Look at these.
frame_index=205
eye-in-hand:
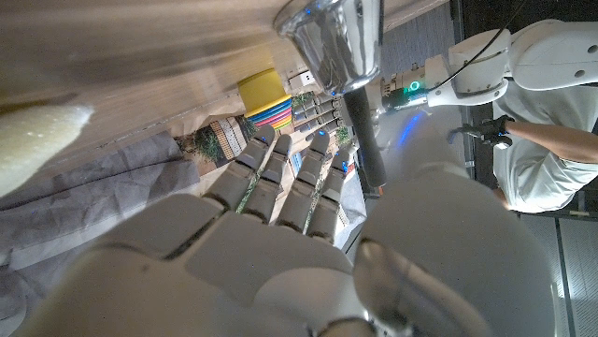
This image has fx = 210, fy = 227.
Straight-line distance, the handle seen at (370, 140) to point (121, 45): 0.143 meters.
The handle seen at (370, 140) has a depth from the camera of 0.155 meters.
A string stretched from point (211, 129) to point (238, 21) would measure 0.627 meters.
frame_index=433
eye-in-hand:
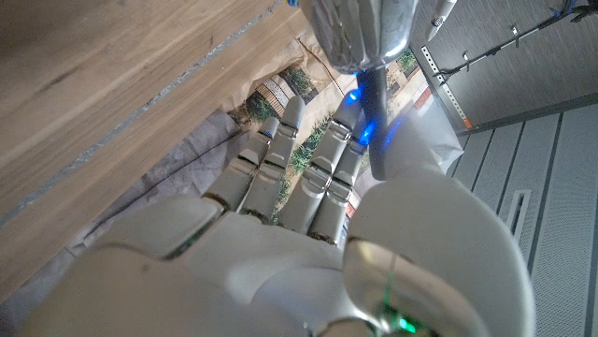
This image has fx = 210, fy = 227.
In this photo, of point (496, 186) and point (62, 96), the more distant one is point (496, 186).
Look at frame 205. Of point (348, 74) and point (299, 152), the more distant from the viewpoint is point (299, 152).
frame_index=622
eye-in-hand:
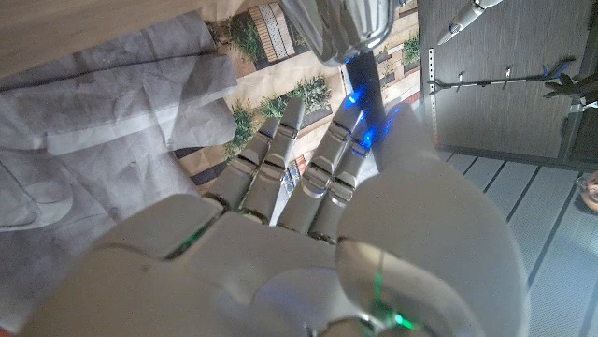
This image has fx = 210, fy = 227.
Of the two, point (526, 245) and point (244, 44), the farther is point (526, 245).
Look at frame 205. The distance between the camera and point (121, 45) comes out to 0.076 meters.
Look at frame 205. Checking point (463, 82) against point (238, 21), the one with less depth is point (238, 21).
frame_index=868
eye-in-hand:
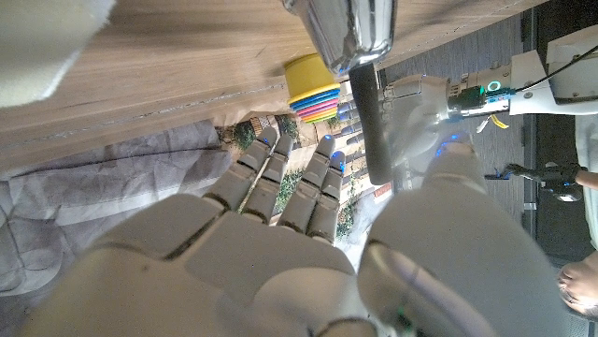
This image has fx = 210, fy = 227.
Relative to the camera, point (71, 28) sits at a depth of 0.076 meters.
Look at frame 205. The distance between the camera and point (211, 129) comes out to 0.666 meters.
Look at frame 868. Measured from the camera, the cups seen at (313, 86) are 0.282 meters away.
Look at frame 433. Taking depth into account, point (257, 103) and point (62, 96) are 0.462 meters apart.
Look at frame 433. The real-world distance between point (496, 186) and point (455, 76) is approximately 0.942 meters.
